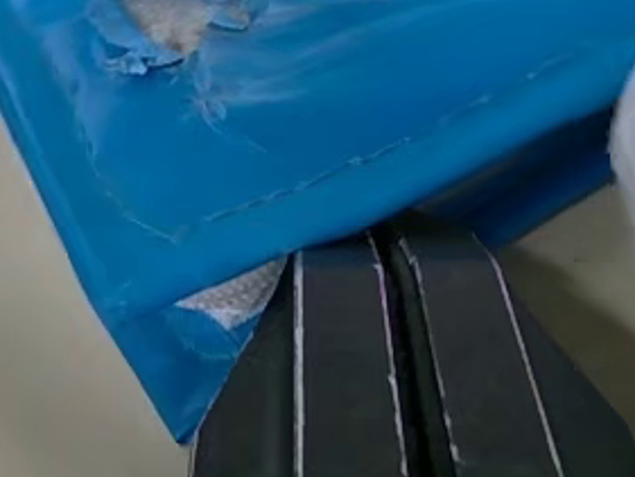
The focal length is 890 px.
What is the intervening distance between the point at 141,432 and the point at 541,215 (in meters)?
0.05

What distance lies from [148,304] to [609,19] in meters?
0.06

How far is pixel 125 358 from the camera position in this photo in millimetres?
94

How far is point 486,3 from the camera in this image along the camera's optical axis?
0.331 ft

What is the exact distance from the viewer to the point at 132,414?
9.5 centimetres

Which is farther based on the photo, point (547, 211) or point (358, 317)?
point (547, 211)

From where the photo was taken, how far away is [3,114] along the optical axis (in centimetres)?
10.5

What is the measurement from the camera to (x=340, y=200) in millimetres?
87

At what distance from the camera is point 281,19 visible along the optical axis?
0.10 metres

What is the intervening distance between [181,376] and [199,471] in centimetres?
2.9

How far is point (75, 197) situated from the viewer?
9.4cm

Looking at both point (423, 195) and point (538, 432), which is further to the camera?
point (423, 195)

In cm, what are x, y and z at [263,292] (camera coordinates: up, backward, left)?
(-0.5, -8.7, 0.5)

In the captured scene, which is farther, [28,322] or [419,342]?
[28,322]

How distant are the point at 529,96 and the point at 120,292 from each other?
46 millimetres

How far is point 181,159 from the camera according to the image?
0.303 feet

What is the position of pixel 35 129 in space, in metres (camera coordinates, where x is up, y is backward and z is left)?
(0.012, -0.100, 0.032)

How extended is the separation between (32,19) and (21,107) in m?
0.01

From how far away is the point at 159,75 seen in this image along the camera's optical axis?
0.326 ft

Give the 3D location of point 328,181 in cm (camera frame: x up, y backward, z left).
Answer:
(0.6, -8.8, -0.1)
